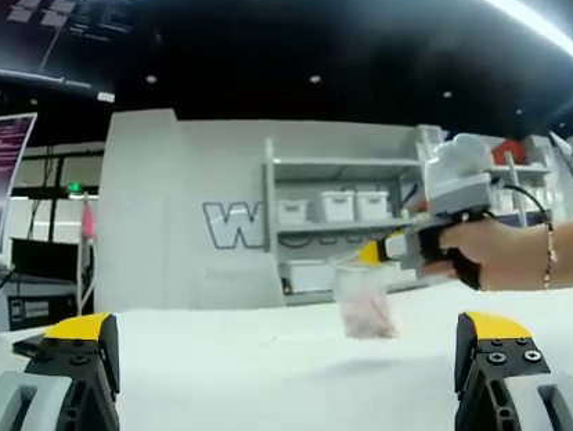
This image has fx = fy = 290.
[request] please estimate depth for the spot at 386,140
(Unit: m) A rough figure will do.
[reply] 3.41 m
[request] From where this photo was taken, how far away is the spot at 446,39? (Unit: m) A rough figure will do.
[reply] 2.06 m
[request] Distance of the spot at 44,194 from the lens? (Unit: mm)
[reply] 2919 mm
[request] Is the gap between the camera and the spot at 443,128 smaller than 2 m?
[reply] no
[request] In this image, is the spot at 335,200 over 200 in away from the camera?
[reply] no
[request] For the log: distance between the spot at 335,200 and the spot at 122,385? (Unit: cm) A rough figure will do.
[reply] 222 cm
